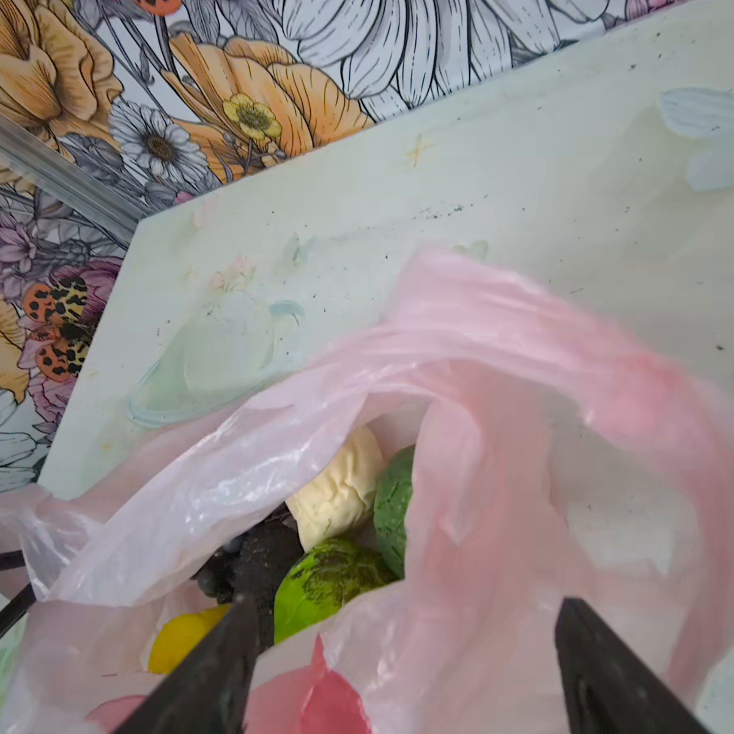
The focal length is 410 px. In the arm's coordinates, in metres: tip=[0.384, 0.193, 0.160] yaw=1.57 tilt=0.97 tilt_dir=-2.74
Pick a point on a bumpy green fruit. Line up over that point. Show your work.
Bumpy green fruit: pixel (340, 569)
Where the gripper would land: (548, 594)
Gap right in the picture ≈ -0.095 m
Gap up in the picture ≈ 0.012 m
Picture right, in the arm's axes = (cos(yaw), sin(yaw)) = (cos(1.57), sin(1.57)) = (0.001, 1.000)
Picture up, in the arm's axes = (-sin(yaw), cos(yaw)) = (-1.000, 0.001)
Move = gap right × picture right + gap up × picture up = -0.095 × (0.001, 1.000) + 0.012 × (-1.000, 0.001) = (-0.012, -0.095) m
Goal = tip + move = (0.384, 0.193) + (-0.012, -0.095) = (0.372, 0.098) m
Length of the move = √((-0.012)² + (-0.095)²) = 0.096 m
Lined up before the move (within 0.02 m)? 0.096 ≥ 0.02, so no
